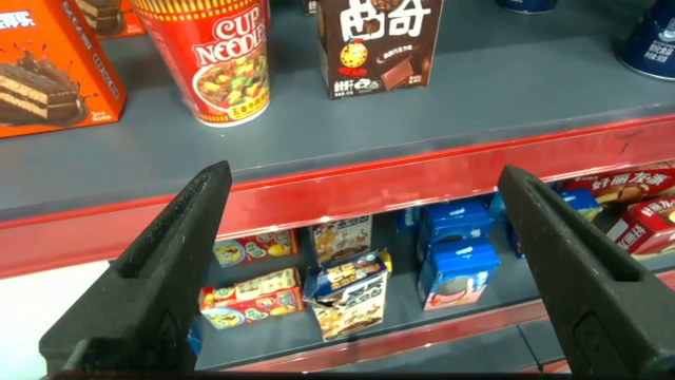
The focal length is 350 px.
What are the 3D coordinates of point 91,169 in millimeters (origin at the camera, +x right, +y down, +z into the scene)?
(-174, -18, 241)

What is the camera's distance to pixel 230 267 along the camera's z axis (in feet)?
2.130

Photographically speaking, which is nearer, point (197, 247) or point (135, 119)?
point (197, 247)

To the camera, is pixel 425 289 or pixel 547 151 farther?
pixel 425 289

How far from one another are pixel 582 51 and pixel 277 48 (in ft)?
1.025

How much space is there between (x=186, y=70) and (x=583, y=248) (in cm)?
23.5

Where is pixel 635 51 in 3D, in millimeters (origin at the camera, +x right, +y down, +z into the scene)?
(265, -128, 303)

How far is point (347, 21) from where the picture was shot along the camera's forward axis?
0.822 ft

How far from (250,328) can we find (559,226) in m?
0.579

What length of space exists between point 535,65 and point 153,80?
0.363 m

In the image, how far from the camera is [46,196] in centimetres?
22.4

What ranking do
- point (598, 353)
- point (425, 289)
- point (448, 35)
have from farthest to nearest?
1. point (425, 289)
2. point (448, 35)
3. point (598, 353)

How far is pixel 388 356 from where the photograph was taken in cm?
63.1

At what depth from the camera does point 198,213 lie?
0.098 metres

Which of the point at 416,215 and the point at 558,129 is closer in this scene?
the point at 558,129

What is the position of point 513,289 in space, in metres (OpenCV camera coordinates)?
(0.325, 0.176, 0.634)

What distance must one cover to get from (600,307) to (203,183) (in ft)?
0.358

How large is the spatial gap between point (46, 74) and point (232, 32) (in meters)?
0.142

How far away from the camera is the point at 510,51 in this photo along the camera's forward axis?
348mm

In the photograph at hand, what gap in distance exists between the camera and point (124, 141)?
0.262 m

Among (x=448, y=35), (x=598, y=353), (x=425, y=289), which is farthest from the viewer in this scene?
(x=425, y=289)

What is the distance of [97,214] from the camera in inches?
8.38

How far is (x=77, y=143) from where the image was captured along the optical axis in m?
0.263
